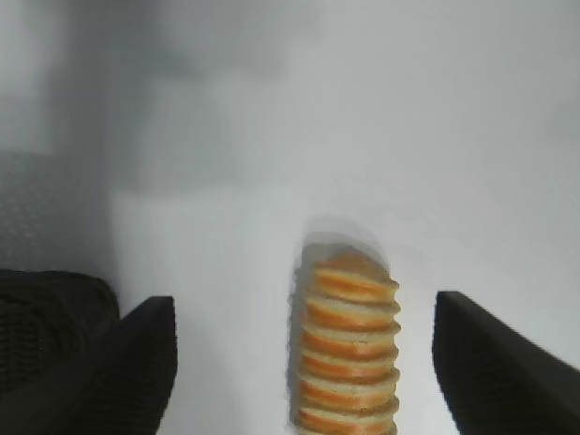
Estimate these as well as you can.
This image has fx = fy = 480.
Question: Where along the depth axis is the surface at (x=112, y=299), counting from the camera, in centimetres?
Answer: About 29.9 centimetres from the camera.

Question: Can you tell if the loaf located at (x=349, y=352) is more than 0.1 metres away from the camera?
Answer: yes

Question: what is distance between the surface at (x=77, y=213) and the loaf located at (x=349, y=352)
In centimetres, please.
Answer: Just about 18.4 centimetres.

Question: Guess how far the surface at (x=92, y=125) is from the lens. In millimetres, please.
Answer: It's roughly 293 millimetres from the lens.

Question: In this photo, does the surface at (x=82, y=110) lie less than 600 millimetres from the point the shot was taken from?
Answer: yes

